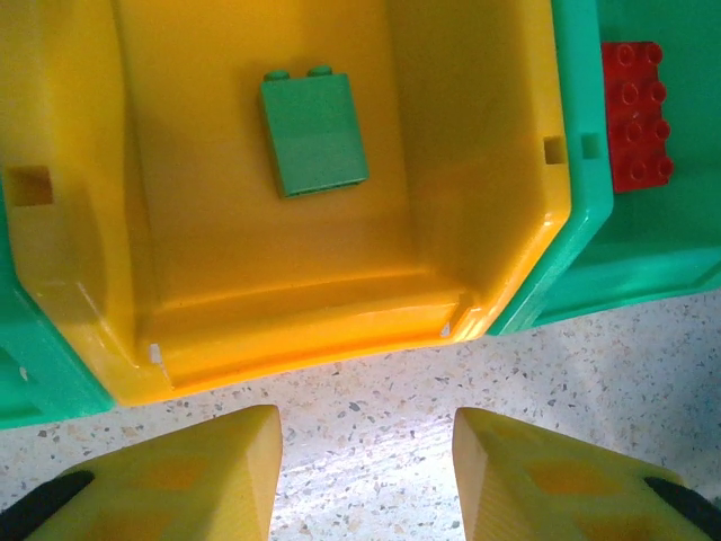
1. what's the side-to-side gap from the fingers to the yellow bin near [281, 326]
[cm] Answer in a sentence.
Relative to the jaws, the side-to-side position of the yellow bin near [281, 326] is 2.5 centimetres to the left.
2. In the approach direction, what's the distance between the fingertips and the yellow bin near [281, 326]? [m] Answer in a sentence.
Along where the gripper points, the separation between its tips and the yellow bin near [281, 326] is 0.036 metres.
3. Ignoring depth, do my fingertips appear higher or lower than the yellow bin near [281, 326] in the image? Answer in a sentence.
In the image, the fingertips appear lower than the yellow bin near [281, 326].
